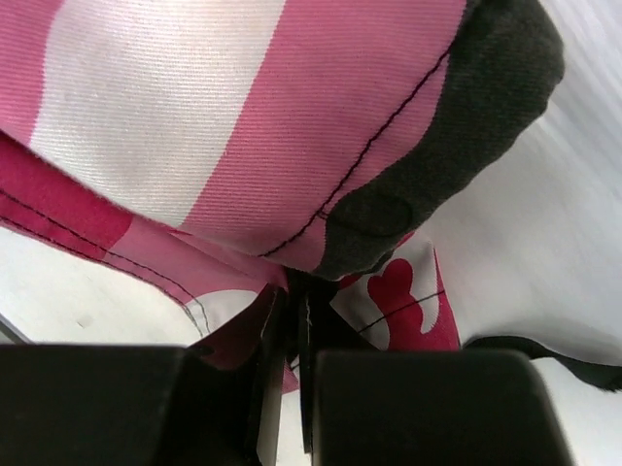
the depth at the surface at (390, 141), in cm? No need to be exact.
Around 7 centimetres

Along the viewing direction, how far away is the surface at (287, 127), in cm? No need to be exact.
Around 7 centimetres

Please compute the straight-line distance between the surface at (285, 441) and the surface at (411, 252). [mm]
Around 144 millimetres

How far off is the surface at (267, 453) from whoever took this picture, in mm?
Around 87 millimetres

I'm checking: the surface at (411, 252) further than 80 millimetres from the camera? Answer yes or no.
Yes

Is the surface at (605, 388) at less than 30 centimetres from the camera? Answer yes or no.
Yes

